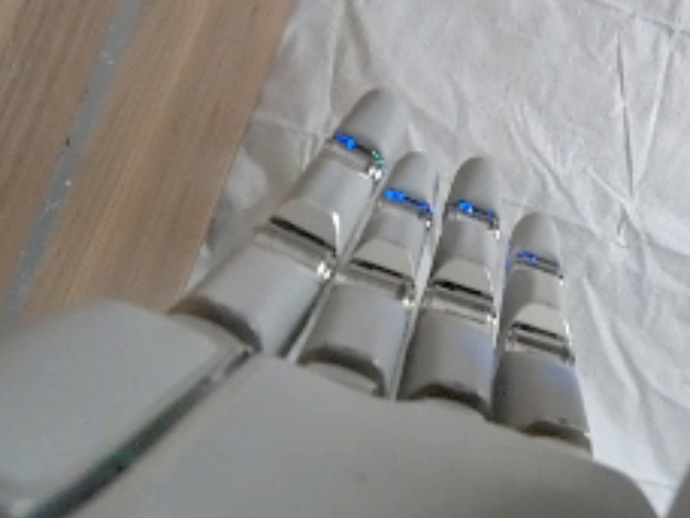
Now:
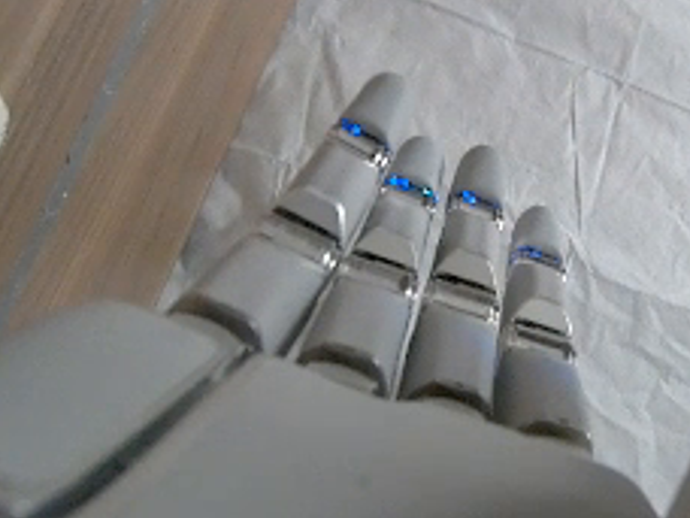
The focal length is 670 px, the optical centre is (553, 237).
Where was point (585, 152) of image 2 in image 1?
[635, 109]
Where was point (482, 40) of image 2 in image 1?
out of view
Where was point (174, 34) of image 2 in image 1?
out of view
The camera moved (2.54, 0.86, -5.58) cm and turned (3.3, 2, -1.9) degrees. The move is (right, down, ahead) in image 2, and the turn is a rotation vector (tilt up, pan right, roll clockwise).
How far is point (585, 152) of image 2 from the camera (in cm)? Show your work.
Match in image 1: (635, 109)
Lens distortion: small, but non-square pixels can throw off triangulation
Depth ≈ 72.2 cm
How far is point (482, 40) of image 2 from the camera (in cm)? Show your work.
Match in image 1: out of view, so can't triangulate
Depth ≈ 70.9 cm
